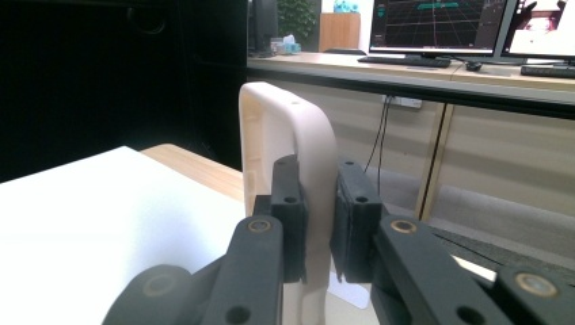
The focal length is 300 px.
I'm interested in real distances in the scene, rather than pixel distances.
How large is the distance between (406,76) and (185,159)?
1015mm

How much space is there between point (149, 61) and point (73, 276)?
140.3 cm

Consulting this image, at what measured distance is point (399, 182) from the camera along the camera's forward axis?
1485 millimetres

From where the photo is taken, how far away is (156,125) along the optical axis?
159.8cm

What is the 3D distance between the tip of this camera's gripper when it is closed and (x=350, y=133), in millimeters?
1432

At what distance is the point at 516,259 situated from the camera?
4.179 ft

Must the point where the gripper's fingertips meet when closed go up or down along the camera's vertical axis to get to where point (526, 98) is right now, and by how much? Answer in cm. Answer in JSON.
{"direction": "up", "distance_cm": 17.7}

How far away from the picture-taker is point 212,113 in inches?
61.83

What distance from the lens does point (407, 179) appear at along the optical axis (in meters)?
1.456

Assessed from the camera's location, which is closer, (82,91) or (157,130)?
(82,91)

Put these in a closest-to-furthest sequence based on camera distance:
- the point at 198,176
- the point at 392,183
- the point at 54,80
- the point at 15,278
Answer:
the point at 15,278
the point at 198,176
the point at 54,80
the point at 392,183

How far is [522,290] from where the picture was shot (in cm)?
5.3

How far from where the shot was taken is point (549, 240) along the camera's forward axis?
1.218 meters

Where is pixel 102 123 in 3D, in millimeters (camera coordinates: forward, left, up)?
(1380, 870, 178)

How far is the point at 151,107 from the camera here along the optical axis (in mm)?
1545

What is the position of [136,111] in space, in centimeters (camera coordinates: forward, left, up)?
(149.3, 76.7, 25.5)

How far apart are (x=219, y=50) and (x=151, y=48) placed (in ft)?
1.216

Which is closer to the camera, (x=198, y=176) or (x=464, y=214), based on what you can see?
(x=198, y=176)

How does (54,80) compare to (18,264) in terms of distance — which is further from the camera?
(54,80)

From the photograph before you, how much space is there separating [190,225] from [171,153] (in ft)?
1.044

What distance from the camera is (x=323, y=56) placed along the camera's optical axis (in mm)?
1789

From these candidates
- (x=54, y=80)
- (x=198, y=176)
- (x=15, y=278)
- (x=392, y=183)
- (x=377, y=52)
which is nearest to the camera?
(x=15, y=278)

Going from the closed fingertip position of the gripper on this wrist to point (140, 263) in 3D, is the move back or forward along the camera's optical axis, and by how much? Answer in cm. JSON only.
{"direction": "forward", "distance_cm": 22.4}

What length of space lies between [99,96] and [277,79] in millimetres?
827

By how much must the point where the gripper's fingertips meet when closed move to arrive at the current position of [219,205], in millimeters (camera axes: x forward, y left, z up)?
(329, 111, -59)

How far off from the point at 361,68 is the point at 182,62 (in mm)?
897

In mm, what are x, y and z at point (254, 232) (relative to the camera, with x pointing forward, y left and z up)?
(69, 8, -17)
